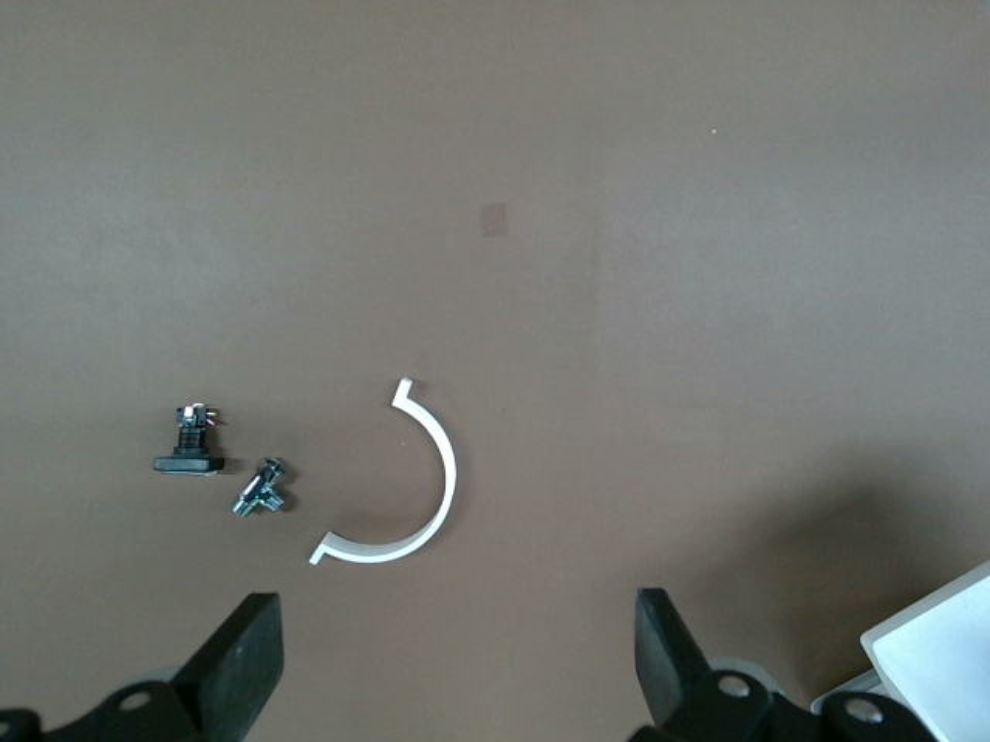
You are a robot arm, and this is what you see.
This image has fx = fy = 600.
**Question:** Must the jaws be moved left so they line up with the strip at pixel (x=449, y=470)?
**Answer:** yes

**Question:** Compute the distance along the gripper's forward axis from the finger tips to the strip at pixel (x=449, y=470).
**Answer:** 38.9 centimetres more.

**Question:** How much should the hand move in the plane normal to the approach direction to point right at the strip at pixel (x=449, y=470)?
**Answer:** It's 3.7 centimetres left and 5.8 centimetres down.

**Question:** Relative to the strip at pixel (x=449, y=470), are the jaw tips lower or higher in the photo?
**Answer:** The jaw tips are lower in the photo.

